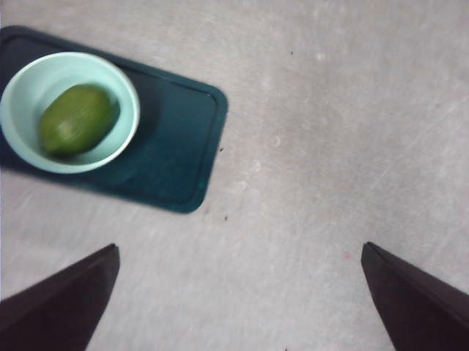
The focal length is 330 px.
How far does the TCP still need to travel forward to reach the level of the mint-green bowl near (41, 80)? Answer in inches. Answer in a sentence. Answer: The fingertips would draw even with the mint-green bowl near (41, 80) after a forward move of 9.6 in.
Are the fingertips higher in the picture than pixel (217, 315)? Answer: Yes.
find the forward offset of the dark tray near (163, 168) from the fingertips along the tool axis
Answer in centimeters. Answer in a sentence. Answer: The axial distance from the jaws to the dark tray near (163, 168) is 25.7 cm.
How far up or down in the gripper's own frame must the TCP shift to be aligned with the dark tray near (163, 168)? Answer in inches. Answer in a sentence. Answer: The up/down move of the end effector in its own frame that lines it up with the dark tray near (163, 168) is 2.4 in down.
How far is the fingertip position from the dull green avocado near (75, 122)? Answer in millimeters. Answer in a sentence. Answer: The Euclidean distance from the gripper fingertips to the dull green avocado near (75, 122) is 270 mm.
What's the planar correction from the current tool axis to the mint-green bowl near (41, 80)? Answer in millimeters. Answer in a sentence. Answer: The in-plane displacement from the gripper axis to the mint-green bowl near (41, 80) amounts to 202 mm to the left and 39 mm up.
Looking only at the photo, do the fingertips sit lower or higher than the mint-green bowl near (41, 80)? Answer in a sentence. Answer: The fingertips are lower in the photo.
